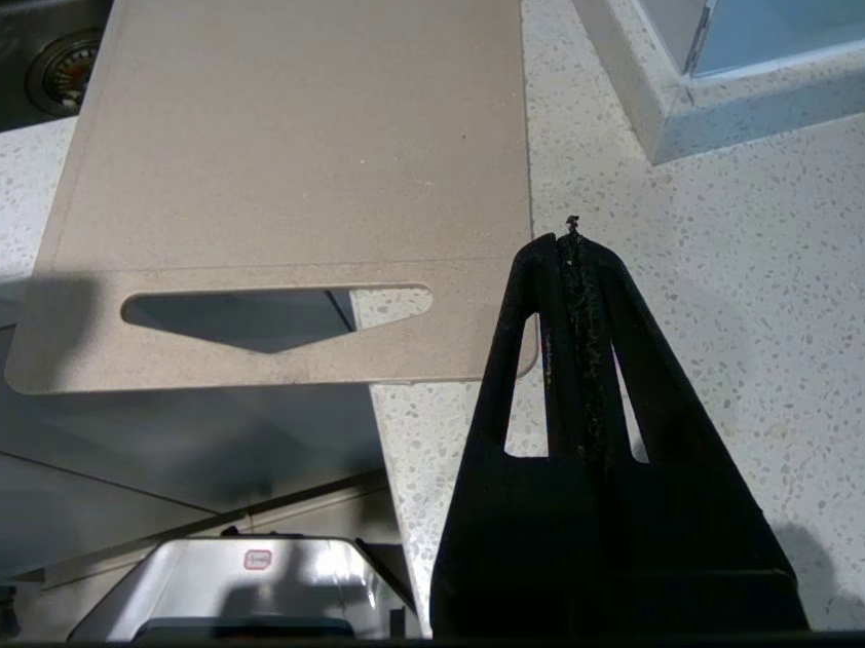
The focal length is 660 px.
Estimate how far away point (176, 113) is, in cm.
38.6
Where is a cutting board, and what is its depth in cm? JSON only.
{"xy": [297, 158], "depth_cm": 37.2}
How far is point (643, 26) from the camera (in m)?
0.351
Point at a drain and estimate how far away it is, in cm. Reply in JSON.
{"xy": [64, 61], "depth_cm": 66.9}
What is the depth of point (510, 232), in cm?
35.2
